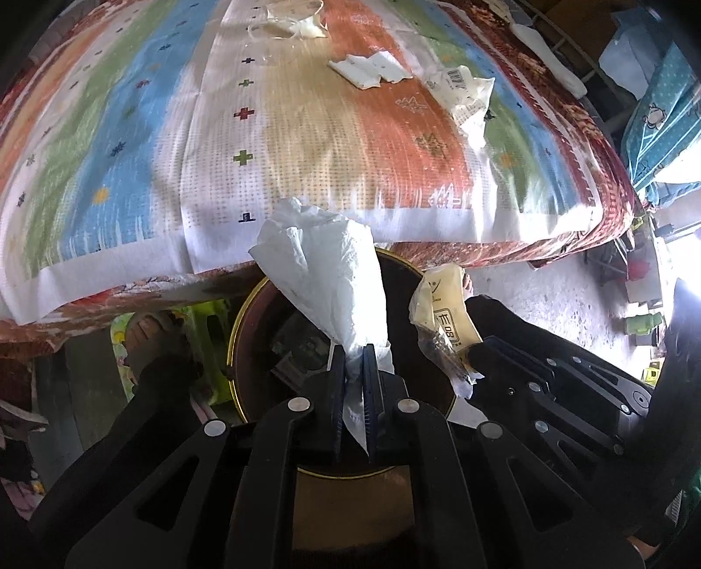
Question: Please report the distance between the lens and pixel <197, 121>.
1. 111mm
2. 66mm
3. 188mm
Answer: 3.

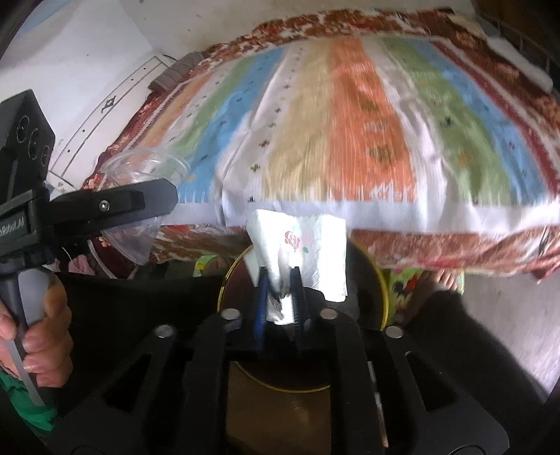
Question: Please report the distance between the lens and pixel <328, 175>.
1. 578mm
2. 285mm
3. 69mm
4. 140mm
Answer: 2.

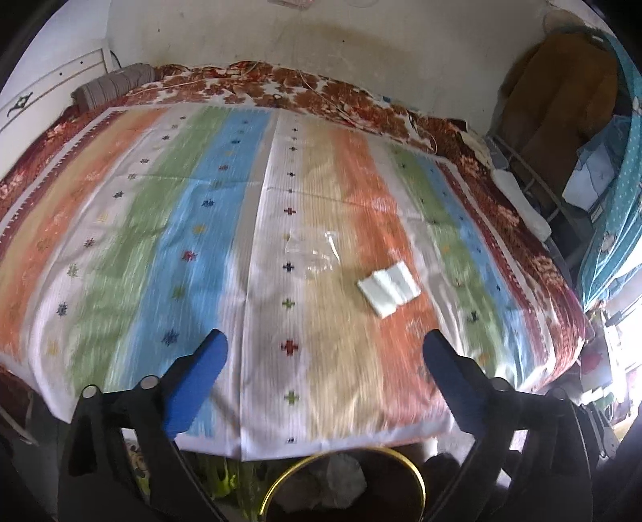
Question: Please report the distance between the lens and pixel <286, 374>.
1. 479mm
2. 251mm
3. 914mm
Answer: 2.

